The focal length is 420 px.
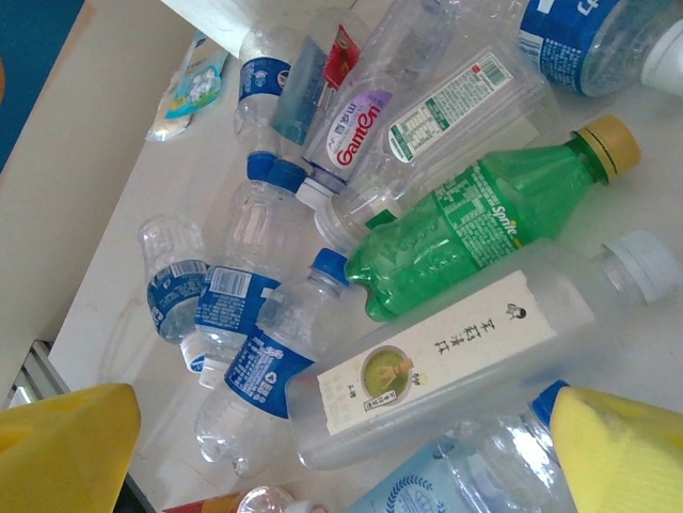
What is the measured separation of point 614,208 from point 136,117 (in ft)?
2.205

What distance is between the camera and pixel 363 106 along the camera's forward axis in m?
0.298

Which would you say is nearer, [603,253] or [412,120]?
[603,253]

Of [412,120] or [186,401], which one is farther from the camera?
[186,401]

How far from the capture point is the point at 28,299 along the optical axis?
61.1 centimetres

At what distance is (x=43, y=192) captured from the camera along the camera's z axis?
0.596 meters

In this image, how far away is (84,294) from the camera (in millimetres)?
586

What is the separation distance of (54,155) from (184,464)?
48.5 cm

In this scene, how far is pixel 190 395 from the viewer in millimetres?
386

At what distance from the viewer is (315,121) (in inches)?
13.18

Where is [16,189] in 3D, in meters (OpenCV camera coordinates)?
(-0.446, -0.092, 0.572)

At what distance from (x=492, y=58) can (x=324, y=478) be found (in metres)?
0.279

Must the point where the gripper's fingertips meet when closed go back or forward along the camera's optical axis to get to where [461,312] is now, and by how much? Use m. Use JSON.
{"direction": "forward", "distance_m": 0.106}

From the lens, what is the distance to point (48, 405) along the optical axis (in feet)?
0.260

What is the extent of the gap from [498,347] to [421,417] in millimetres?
52

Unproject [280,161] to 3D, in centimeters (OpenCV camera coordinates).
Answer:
(-5.0, -8.0, 35.3)

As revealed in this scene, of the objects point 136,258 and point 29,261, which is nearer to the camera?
point 136,258

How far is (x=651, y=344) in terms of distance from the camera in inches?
7.88

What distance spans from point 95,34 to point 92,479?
704 millimetres

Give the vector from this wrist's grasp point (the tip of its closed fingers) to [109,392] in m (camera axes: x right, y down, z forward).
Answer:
(-0.048, -0.006, -0.009)

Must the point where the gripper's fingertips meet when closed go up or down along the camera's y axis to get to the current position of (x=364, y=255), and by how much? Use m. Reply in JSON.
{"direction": "up", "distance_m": 0.034}

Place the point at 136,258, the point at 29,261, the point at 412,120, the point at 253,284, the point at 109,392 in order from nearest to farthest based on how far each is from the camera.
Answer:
the point at 109,392 → the point at 412,120 → the point at 253,284 → the point at 136,258 → the point at 29,261

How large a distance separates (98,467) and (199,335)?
252mm

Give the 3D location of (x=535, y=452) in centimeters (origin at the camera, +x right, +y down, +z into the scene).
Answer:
(8.6, 8.6, 18.3)

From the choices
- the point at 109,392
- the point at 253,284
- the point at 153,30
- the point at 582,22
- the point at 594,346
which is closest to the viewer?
the point at 109,392

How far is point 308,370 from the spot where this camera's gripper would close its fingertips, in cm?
15.6

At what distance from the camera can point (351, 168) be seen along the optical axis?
11.83 inches
